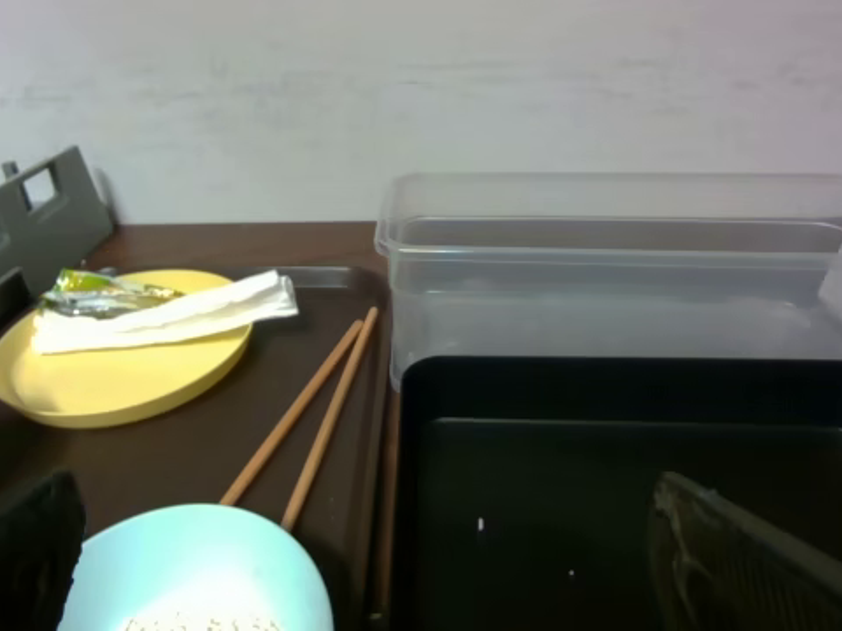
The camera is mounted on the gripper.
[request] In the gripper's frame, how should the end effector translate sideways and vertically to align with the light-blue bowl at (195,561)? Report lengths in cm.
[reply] Aligning the claw with the light-blue bowl at (195,561) in gripper coordinates takes 6.7 centimeters left and 12.0 centimeters down.
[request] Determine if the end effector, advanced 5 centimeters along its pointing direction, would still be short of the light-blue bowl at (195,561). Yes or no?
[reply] yes
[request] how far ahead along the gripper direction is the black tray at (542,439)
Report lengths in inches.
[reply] Estimated 7.8 inches.
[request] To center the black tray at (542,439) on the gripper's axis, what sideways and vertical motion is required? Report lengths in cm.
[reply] To center the black tray at (542,439) on the tool axis, the gripper moves 10.7 centimeters right and 13.2 centimeters down.
